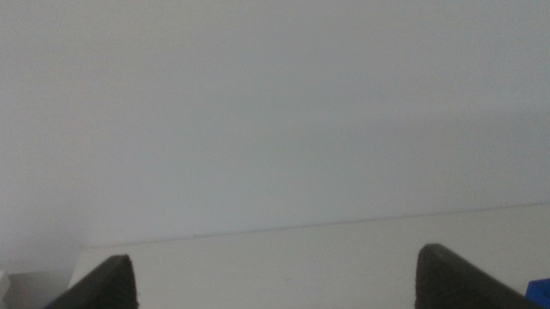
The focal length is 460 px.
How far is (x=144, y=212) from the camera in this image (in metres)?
0.682

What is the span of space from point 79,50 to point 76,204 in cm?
22.4

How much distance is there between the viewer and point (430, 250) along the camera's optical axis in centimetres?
11.1

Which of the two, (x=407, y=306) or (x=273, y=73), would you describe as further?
(x=273, y=73)

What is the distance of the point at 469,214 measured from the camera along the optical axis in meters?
0.747

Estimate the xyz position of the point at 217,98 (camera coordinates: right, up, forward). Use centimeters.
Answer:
(-7.9, 7.7, 62.8)

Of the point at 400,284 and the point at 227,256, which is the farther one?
the point at 227,256

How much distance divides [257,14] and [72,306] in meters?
0.544

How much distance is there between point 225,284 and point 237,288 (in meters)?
0.020

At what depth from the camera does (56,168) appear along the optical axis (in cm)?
63.6

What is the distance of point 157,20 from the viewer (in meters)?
0.578

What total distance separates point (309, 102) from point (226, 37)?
5.74 inches

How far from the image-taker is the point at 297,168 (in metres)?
0.689

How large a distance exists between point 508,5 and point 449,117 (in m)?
0.166

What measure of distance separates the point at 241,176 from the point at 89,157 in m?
0.214

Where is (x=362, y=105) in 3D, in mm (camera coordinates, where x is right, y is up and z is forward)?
(125, 70, 664)

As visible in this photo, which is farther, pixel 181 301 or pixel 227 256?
pixel 227 256

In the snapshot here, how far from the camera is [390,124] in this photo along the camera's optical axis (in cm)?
68.3

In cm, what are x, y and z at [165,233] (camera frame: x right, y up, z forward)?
(-16.9, -12.1, 70.2)

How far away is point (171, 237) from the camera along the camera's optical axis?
27.78 inches

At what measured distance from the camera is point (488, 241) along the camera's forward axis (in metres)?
0.683
